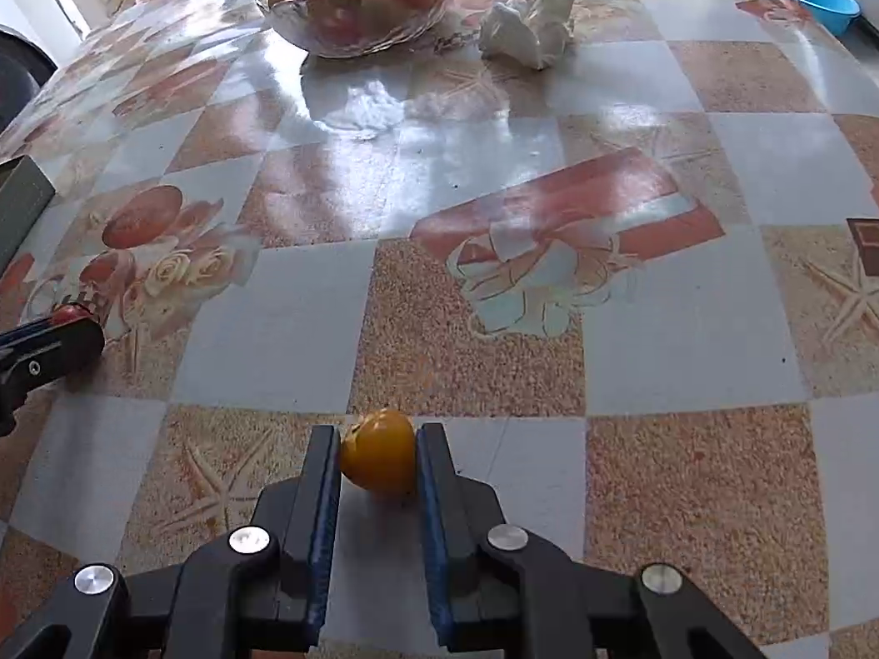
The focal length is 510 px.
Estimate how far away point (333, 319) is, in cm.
16.2
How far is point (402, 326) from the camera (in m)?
0.153
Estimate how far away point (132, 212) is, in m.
0.241
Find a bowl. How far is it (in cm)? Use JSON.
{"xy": [388, 12], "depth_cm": 22.7}
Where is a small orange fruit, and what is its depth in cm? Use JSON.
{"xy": [375, 449], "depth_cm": 10.9}
